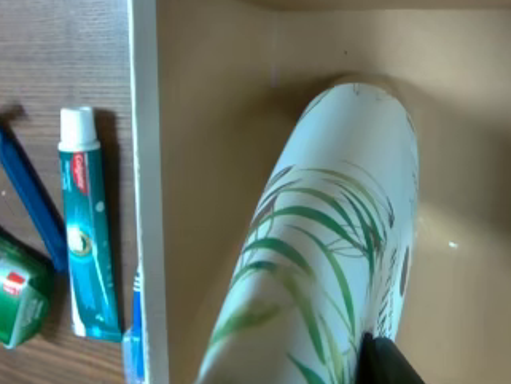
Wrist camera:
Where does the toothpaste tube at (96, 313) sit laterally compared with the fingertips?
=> Something like 143 millimetres left.
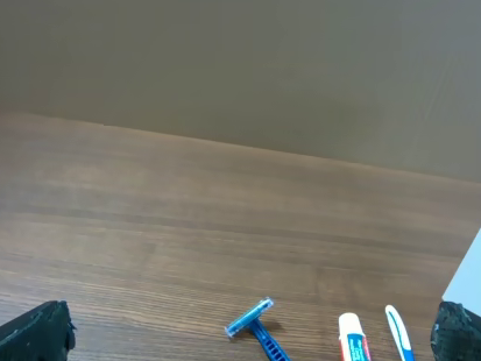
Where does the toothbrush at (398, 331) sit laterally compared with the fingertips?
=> Something like 121 millimetres right.
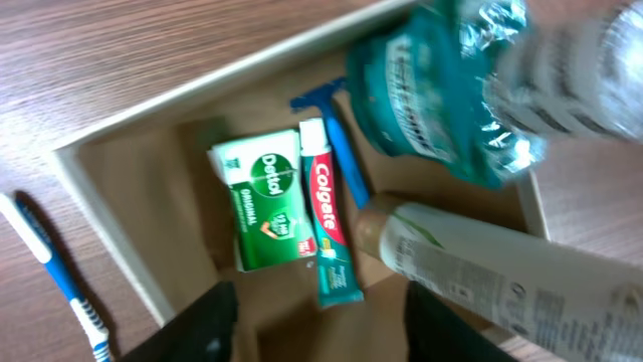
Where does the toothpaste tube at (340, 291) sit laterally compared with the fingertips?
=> Something like 14 millimetres right.
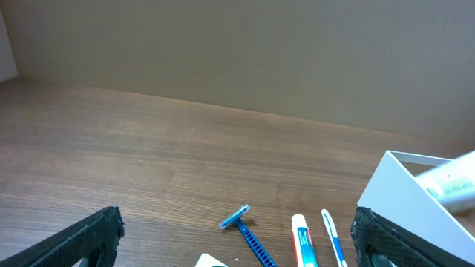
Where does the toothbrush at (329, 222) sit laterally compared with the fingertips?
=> Something like 120 millimetres right.
